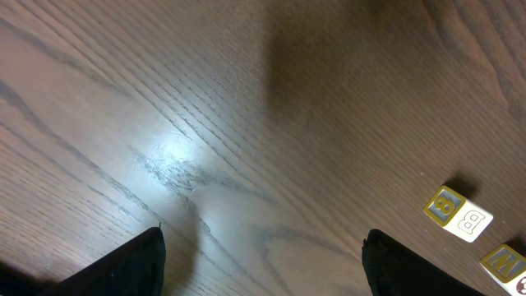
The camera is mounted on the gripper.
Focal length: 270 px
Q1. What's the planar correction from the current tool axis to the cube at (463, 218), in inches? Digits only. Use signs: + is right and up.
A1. 6.2, -2.7

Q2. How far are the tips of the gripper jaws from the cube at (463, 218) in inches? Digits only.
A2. 7.7

